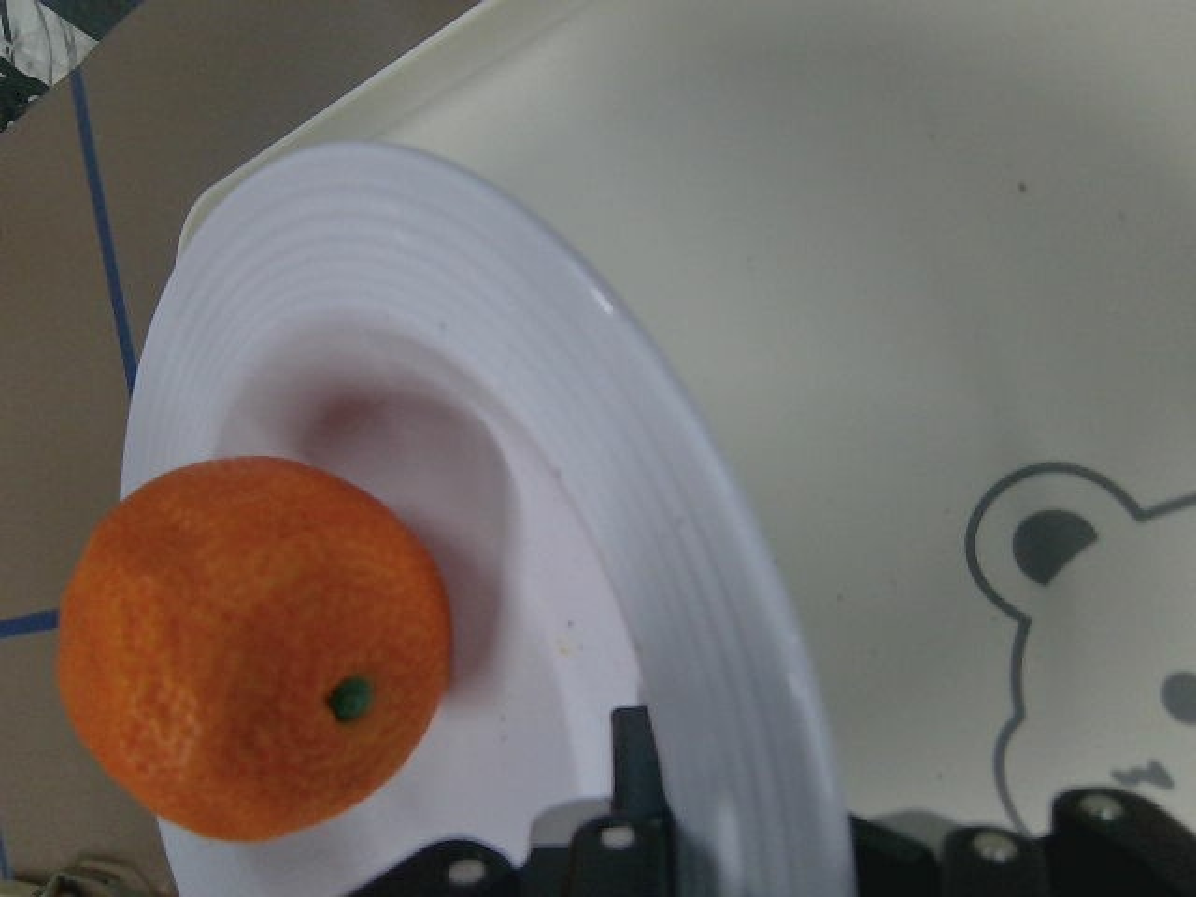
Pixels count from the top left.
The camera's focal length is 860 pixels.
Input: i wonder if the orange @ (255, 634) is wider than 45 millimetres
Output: yes
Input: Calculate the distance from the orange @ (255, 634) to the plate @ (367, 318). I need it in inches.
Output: about 2 inches
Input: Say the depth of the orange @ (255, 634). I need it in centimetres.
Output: about 14 centimetres
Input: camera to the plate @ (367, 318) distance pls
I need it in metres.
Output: about 0.14 metres
